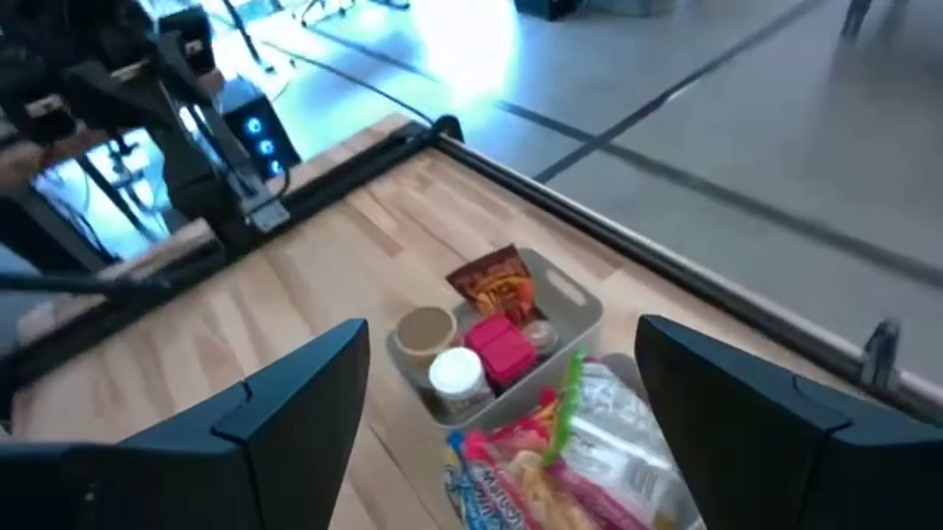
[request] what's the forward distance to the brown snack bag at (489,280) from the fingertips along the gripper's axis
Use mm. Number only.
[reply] 359
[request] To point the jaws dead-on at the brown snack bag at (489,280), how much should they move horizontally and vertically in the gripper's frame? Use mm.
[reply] right 10, then down 135
